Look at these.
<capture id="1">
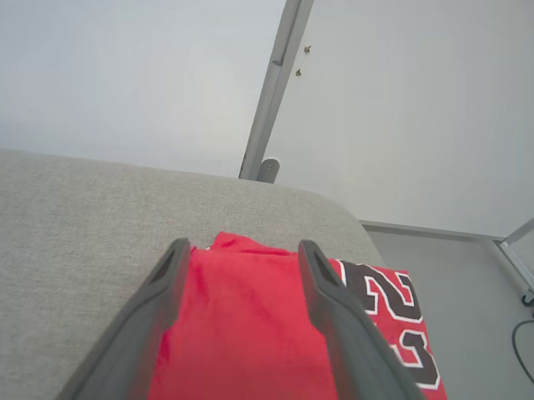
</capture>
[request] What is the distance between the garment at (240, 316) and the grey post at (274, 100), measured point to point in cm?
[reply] 46.5 centimeters
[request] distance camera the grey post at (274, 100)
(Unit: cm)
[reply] 55.9 centimeters
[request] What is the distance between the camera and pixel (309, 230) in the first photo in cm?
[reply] 34.3 centimeters
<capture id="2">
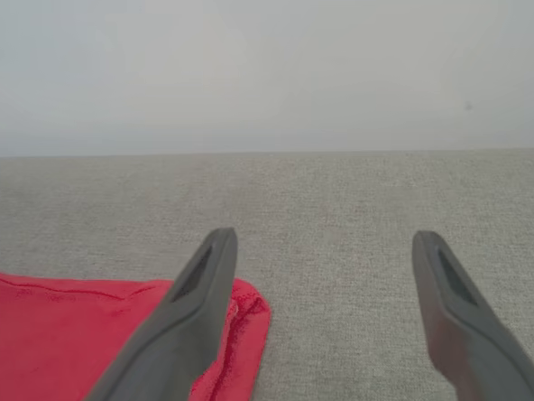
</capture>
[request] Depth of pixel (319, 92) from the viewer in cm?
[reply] 52.5 centimeters
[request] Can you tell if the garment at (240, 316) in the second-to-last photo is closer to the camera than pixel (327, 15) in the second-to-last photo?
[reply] yes
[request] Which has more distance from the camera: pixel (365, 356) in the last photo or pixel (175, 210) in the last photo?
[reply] pixel (175, 210) in the last photo
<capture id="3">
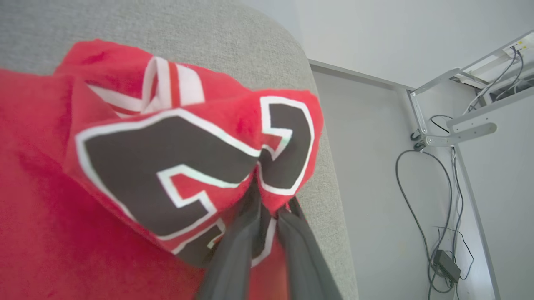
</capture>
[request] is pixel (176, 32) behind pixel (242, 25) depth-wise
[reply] no
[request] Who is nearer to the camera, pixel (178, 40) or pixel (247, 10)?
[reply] pixel (178, 40)
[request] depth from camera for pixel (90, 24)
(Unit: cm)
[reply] 16.0 centimeters
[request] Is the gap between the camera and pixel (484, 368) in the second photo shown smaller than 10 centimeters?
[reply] yes
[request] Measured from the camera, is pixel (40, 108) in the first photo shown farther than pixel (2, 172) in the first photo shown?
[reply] yes
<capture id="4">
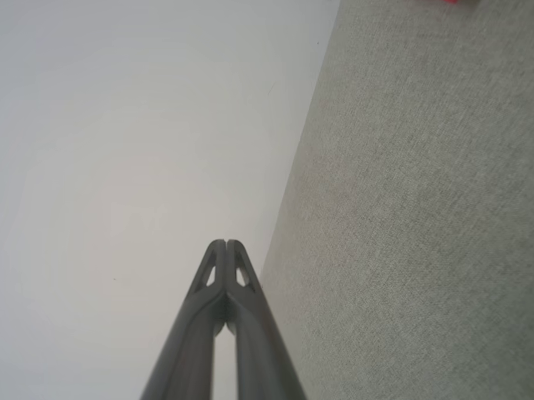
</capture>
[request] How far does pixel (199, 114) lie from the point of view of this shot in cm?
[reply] 52.3 centimeters
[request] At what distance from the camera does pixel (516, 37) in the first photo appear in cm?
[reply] 56.9 centimeters
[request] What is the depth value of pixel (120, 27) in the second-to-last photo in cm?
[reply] 17.1 centimeters
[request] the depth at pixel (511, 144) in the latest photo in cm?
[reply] 13.4 centimeters
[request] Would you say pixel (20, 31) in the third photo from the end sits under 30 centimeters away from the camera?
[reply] no
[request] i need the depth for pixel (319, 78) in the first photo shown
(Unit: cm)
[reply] 55.5 centimeters
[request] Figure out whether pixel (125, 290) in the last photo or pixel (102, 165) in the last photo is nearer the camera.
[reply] pixel (102, 165) in the last photo
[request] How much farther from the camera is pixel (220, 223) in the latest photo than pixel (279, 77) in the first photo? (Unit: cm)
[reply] 8.1 centimeters
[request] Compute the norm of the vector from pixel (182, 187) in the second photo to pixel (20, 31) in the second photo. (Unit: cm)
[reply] 33.9 centimeters
